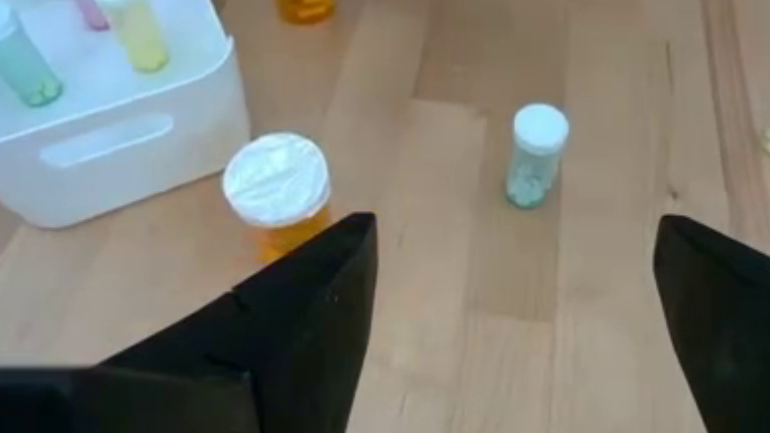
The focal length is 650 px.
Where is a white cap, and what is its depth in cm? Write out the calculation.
Position in the image: (276, 182)
Opposite edges: (230, 204), (324, 157)
Size in pixels = sqrt((324 - 230)^2 + (204 - 157)^2) = 105 px
Actual size: about 4.5 cm
Depth = focal length * actual size / size in pixels = 650 * 4.5 / 105 = 27.9 cm
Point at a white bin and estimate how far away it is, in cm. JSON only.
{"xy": [138, 132], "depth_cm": 30.5}
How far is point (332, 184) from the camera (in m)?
0.361
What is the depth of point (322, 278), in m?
0.082
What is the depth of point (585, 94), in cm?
41.0
